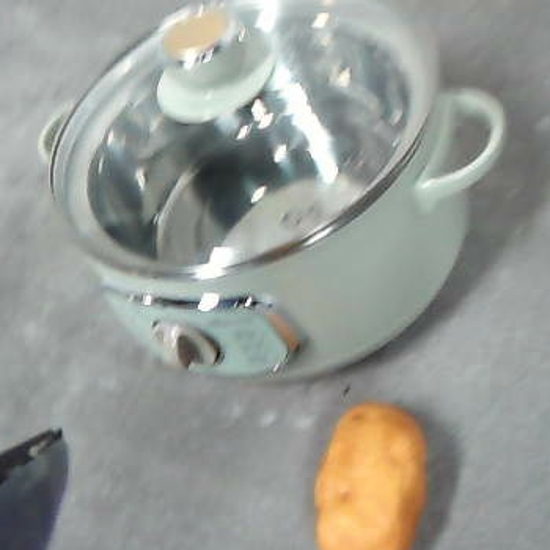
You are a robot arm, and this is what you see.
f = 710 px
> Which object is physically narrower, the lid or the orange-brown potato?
orange-brown potato
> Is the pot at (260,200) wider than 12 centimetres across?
yes
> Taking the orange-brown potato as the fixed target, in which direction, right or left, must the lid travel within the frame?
right
